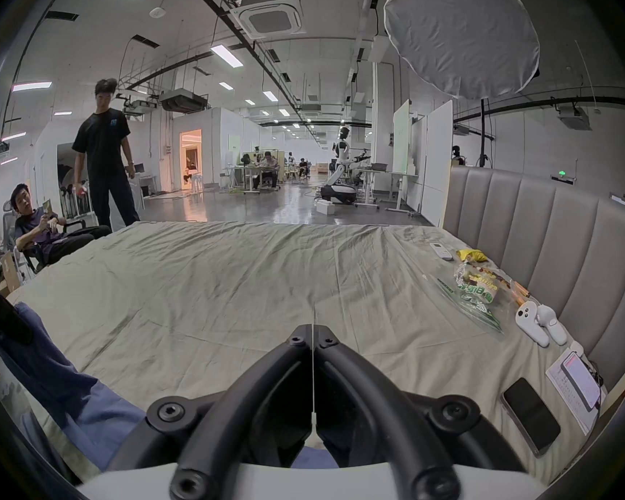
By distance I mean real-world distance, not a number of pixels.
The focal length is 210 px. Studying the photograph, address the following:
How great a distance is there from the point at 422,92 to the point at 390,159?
9.071 feet

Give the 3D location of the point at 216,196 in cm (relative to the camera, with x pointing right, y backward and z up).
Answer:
(-256.1, -498.6, 139.1)

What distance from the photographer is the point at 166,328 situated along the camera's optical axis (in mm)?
333

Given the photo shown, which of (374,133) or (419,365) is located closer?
(419,365)

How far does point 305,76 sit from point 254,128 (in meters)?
2.740

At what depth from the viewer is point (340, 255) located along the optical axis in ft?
2.235

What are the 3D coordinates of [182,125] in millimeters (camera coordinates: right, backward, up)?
(-4709, -5517, 4418)

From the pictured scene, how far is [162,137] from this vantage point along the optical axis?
17.096 feet

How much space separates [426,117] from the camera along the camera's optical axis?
257.9 cm

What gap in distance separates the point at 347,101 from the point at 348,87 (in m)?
0.563

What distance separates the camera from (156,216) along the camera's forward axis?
3.420m

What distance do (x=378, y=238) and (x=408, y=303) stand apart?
0.430m

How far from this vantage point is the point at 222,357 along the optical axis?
299 millimetres

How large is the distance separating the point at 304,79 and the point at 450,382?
8.402m

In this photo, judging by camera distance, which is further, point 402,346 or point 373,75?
point 373,75

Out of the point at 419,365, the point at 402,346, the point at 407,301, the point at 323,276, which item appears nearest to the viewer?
the point at 419,365

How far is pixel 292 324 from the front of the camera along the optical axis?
386mm

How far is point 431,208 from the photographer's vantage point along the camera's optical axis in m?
2.704

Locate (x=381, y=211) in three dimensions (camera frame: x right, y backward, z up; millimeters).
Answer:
(1261, -3595, 701)

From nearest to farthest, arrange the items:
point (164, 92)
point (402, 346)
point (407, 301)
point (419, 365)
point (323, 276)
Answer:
point (419, 365), point (402, 346), point (407, 301), point (323, 276), point (164, 92)

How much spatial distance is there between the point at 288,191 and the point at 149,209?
378.5cm

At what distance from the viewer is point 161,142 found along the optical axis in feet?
17.060

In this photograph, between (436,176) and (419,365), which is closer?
(419,365)
